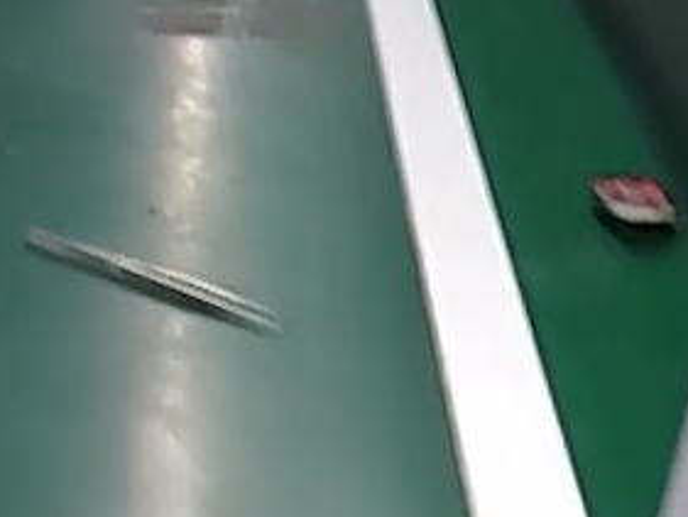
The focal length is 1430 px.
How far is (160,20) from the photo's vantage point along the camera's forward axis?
884mm

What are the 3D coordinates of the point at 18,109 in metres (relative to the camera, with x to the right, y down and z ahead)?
(-0.177, -0.081, 0.762)

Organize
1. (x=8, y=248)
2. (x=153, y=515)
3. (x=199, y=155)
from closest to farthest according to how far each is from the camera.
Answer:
(x=153, y=515) < (x=8, y=248) < (x=199, y=155)

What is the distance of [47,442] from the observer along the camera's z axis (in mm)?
532

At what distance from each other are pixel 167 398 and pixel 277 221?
0.681 ft

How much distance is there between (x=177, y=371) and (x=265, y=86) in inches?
10.52

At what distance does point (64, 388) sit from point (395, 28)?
13.70 inches

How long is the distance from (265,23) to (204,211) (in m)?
0.21

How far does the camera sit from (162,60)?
822 millimetres

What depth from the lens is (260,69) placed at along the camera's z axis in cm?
82.0

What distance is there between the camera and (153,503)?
51.6 cm

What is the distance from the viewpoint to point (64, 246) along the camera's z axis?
64.5 cm

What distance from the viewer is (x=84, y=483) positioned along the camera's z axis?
0.52 meters

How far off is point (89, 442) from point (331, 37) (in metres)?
0.37

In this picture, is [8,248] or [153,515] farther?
[8,248]

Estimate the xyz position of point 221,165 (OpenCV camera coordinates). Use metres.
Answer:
(-0.062, -0.047, 0.722)

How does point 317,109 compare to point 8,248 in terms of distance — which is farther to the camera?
point 317,109

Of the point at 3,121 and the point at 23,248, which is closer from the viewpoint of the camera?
the point at 23,248

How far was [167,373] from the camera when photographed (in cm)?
57.9

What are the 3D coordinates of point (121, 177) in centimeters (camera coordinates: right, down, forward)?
(-11.0, -4.0, 69.7)

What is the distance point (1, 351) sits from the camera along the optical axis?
583 millimetres

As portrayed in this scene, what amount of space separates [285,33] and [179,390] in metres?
0.33

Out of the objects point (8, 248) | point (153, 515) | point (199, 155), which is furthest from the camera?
point (199, 155)
